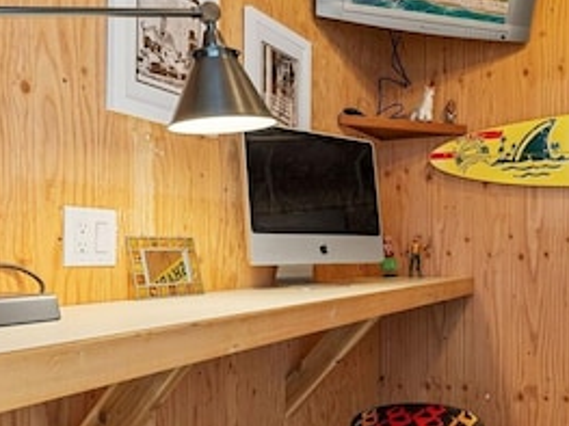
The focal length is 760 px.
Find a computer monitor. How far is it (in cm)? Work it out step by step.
Position in the image: (310, 202)
Edges: (271, 128), (345, 262)
Span in the image = sqrt((345 - 271)^2 + (262 - 128)^2) = 153 px
Physical span: about 43.3 cm
Depth = focal length * physical span / span in the image = 760 * 43.3 / 153 = 215.1 cm
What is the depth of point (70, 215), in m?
1.541
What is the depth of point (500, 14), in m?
2.549
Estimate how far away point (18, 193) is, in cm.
144.5
